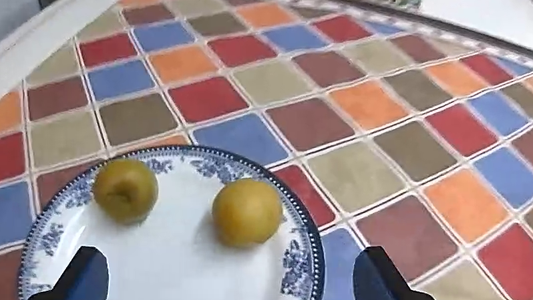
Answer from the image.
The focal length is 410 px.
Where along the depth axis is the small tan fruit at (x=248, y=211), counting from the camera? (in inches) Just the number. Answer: 10.7
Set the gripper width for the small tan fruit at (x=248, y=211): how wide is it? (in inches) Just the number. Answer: 1.9
